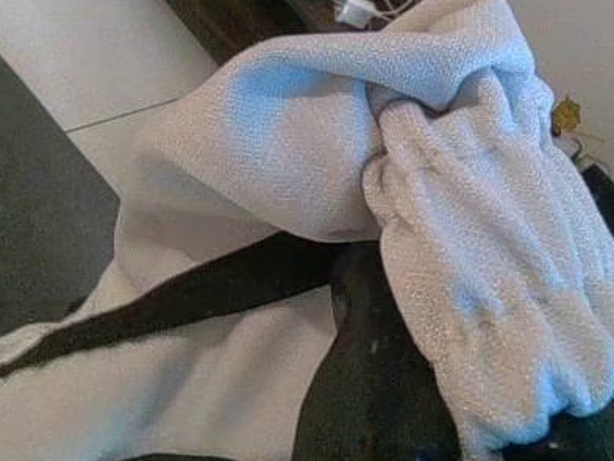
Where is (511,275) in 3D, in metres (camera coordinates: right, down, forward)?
(0.022, 0.005, 0.067)

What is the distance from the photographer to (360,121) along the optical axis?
0.089 metres

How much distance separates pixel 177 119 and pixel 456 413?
61 mm

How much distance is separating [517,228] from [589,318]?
12 mm

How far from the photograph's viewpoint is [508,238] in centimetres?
6.8

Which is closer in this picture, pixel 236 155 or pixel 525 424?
pixel 525 424

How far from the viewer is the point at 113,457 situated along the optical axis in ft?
0.440

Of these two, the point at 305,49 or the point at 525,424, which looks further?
the point at 305,49

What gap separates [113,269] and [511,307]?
0.098 m

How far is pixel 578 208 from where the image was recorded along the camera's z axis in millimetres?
77

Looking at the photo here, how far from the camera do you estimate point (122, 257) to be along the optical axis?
0.446 feet

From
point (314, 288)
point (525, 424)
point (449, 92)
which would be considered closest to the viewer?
point (525, 424)

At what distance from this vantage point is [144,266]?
13.1 centimetres

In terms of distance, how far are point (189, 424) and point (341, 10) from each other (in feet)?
3.609

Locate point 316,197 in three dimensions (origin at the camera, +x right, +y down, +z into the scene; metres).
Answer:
(0.002, -0.005, 0.090)

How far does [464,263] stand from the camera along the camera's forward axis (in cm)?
6.7

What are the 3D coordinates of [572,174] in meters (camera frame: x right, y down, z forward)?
(0.036, -0.008, 0.081)

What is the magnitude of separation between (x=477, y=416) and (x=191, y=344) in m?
0.075

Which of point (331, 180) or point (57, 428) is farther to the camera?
point (57, 428)

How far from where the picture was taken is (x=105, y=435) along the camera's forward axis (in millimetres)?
133

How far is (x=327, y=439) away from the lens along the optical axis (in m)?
0.065

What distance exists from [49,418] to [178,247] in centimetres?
4.9

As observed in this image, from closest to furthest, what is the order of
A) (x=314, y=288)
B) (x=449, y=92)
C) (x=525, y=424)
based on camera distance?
(x=525, y=424) → (x=449, y=92) → (x=314, y=288)
